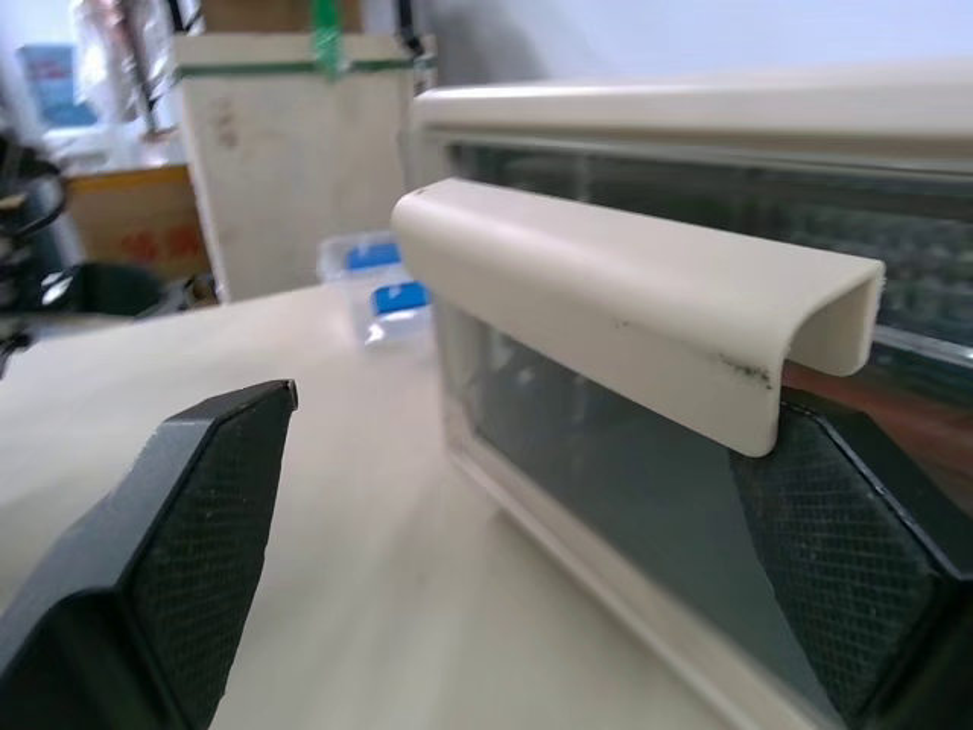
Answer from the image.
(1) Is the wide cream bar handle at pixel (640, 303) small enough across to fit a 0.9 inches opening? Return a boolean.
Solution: False
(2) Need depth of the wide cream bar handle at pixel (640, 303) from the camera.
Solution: 3.8 inches
